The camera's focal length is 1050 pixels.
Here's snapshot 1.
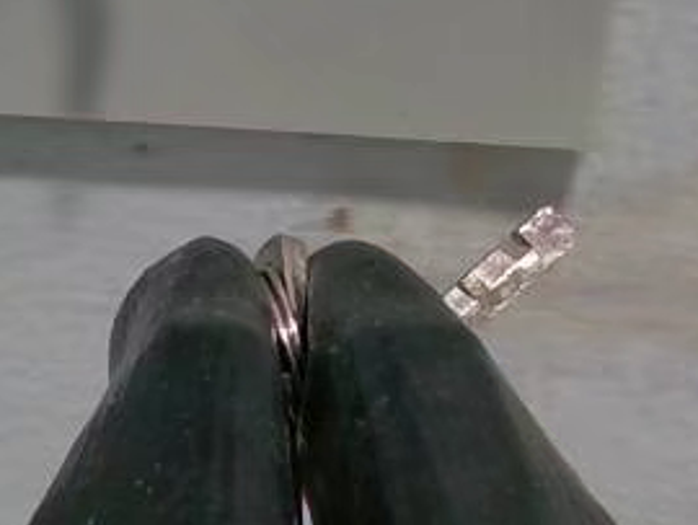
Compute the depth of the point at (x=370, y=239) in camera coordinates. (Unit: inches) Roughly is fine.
7
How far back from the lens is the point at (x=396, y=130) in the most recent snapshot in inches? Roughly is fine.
7
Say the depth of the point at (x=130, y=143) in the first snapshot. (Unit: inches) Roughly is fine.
7
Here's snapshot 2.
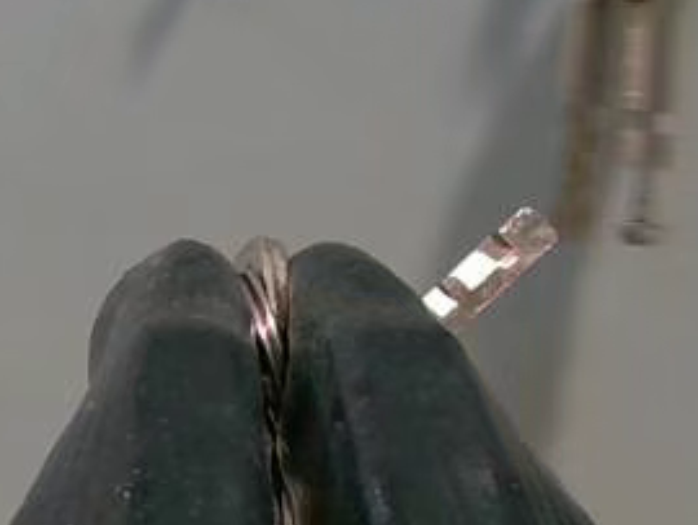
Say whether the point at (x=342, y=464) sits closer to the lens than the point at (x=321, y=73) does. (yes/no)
Yes
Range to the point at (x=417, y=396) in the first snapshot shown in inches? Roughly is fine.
3
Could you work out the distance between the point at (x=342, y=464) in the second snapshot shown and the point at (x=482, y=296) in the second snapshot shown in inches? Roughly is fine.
3
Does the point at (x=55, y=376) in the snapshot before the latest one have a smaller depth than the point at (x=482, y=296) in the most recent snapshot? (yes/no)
No
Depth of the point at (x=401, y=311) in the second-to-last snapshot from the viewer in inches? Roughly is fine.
3
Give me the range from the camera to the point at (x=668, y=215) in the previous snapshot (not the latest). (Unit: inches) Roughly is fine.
7
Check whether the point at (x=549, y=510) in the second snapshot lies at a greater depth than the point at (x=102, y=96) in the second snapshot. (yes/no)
No
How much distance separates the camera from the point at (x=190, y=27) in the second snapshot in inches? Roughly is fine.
7
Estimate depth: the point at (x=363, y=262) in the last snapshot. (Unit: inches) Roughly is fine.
4
